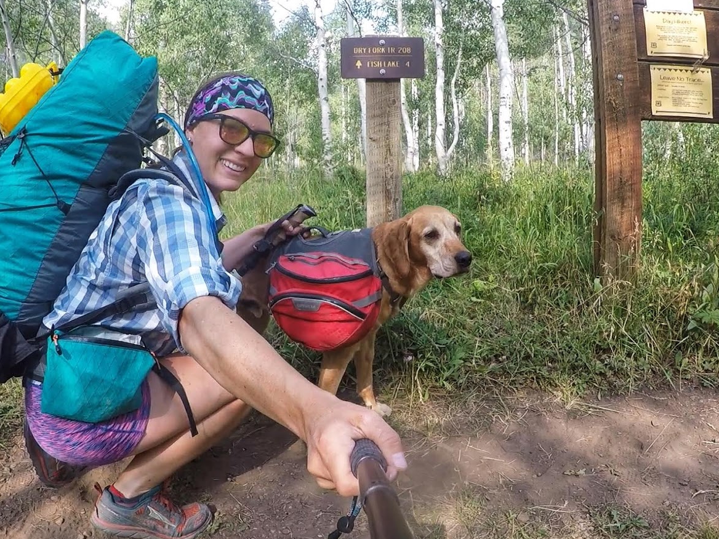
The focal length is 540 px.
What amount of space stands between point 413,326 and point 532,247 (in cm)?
109

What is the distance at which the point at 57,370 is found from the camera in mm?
1659

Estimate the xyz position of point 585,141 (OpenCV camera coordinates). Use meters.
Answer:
(8.81, -4.98, 21.24)

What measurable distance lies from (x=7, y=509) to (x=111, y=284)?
4.55 ft

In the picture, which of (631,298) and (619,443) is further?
(631,298)

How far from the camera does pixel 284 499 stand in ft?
7.76

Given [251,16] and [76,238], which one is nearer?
[76,238]

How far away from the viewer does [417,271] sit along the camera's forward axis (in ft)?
9.66

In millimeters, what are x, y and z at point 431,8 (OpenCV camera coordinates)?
(3456, -12525, 26417)

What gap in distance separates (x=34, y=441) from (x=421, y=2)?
94.6 ft

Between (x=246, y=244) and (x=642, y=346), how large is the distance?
2221mm

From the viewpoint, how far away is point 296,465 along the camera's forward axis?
2579 mm

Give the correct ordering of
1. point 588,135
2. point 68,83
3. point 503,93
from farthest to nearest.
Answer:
point 588,135
point 503,93
point 68,83

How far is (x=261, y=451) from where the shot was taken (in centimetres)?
270

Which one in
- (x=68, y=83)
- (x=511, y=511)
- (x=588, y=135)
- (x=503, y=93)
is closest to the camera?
(x=68, y=83)

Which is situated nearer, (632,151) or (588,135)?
(632,151)

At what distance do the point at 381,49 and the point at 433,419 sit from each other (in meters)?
2.40

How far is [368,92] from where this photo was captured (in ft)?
12.2

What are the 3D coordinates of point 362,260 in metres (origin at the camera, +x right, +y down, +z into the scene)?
(0.02, -0.04, 2.66)

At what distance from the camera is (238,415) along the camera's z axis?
2.12m

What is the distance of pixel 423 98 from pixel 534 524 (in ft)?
93.1

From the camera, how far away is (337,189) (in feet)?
21.5

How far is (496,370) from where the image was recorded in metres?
3.00
